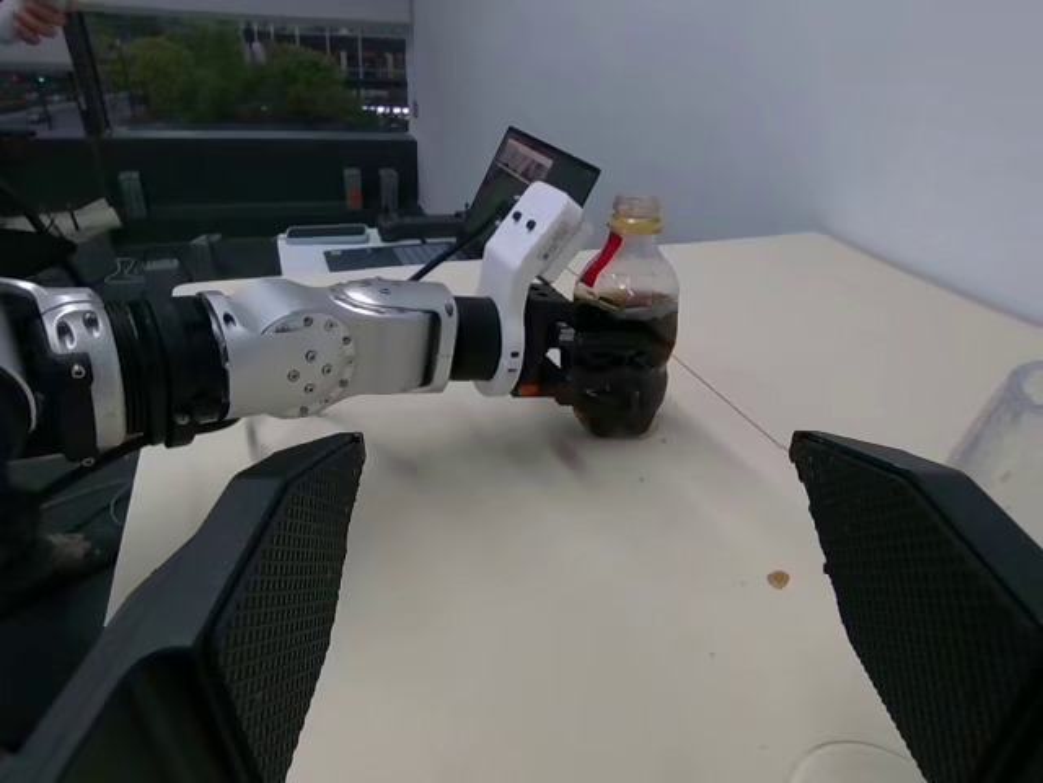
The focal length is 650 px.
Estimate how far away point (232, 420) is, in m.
0.297
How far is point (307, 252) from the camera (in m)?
1.054
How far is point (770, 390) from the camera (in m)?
0.489
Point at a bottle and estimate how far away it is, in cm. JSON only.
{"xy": [628, 292], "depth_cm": 37.4}
